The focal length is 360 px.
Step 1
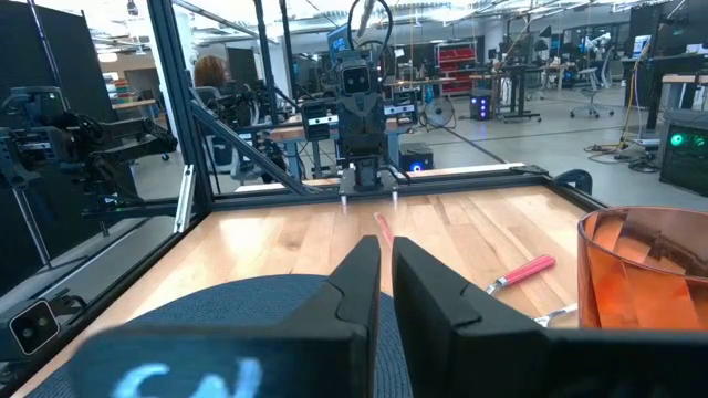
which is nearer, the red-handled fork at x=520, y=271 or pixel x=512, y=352 pixel x=512, y=352
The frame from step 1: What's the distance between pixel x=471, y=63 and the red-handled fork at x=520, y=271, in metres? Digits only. 4.95
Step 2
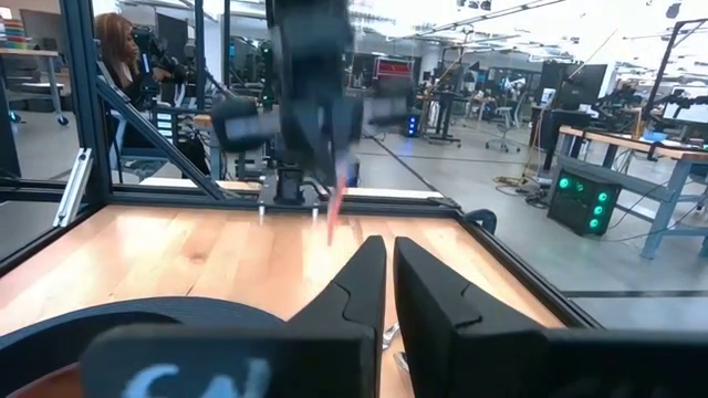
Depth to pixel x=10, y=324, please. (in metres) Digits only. 0.36
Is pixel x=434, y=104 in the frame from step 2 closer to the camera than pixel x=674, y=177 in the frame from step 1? no
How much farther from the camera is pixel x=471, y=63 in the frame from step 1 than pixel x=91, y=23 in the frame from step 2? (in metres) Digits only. 4.21
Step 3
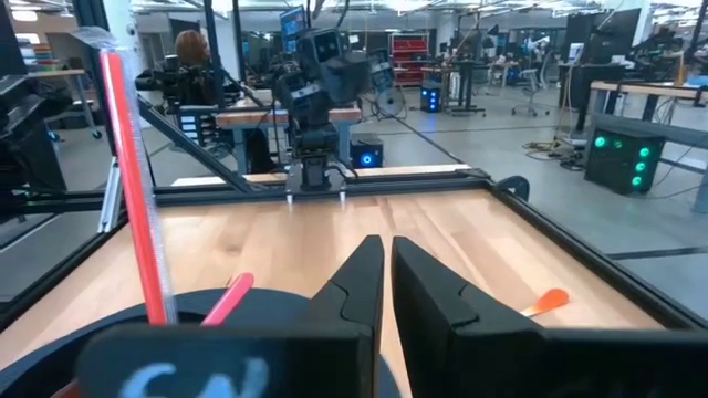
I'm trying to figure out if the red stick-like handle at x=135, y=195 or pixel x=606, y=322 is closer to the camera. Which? red stick-like handle at x=135, y=195
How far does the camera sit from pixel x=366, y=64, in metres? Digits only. 0.53
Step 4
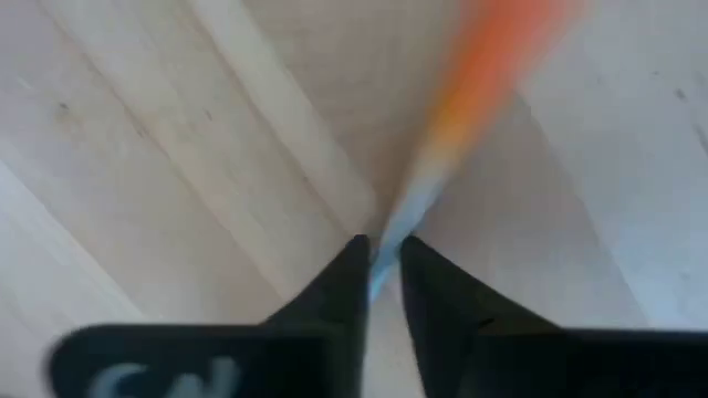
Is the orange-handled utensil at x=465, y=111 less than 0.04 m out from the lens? no
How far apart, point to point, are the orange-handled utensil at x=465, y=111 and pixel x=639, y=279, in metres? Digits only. 0.07
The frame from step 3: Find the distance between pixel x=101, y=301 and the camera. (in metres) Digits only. 0.43
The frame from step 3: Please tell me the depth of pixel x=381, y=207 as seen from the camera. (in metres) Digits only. 0.71
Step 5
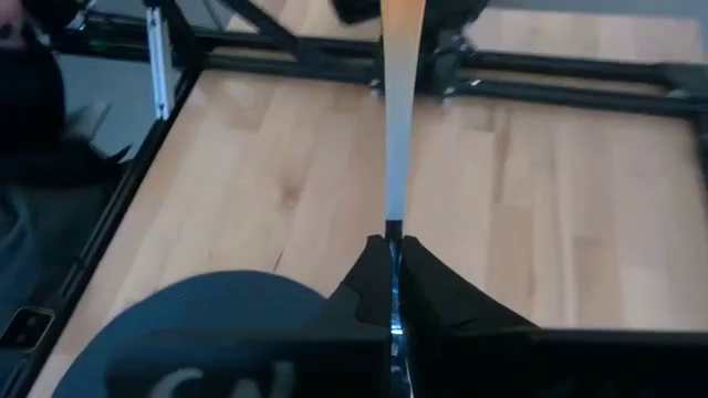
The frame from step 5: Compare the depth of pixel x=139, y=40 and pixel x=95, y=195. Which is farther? pixel x=139, y=40
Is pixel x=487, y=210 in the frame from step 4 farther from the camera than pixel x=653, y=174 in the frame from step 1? no
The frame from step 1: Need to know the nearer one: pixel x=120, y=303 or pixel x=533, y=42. pixel x=120, y=303
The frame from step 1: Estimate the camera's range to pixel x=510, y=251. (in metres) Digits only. 0.51
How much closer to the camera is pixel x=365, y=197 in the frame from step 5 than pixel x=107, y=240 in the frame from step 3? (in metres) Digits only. 0.12
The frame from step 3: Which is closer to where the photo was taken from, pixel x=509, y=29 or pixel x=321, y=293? pixel x=321, y=293
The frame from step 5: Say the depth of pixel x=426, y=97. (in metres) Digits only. 0.54
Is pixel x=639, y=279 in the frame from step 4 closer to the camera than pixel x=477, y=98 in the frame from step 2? yes
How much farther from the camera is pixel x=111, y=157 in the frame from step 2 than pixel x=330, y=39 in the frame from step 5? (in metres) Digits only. 0.12
